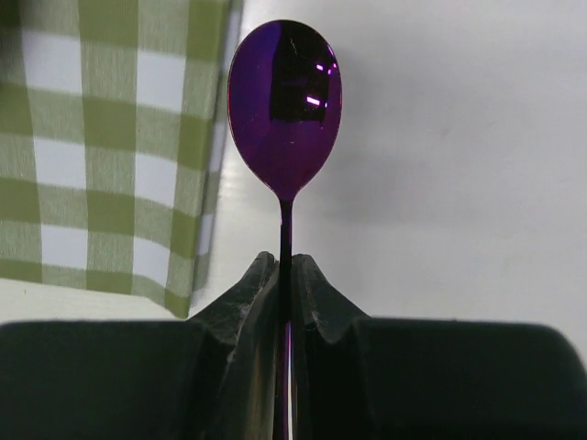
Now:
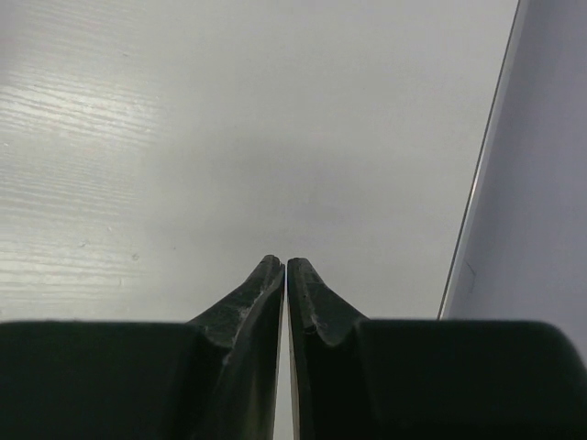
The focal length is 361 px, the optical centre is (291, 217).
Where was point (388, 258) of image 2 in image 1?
out of view
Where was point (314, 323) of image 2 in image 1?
on the gripper
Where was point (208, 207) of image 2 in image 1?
[552, 65]
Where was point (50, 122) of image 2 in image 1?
out of view
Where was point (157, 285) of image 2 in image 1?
[459, 172]
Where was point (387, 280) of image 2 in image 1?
out of view
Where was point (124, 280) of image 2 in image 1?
[423, 162]
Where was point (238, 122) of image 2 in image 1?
out of view
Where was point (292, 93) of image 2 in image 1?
out of view
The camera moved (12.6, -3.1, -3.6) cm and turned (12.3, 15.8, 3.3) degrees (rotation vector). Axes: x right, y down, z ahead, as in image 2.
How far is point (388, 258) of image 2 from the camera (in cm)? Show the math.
Match in image 1: out of view, so can't triangulate
Estimated depth ≈ 30.2 cm
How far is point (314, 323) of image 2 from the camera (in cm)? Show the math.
Match in image 1: it moves with the camera, so can't triangulate
Estimated depth ≈ 7.6 cm
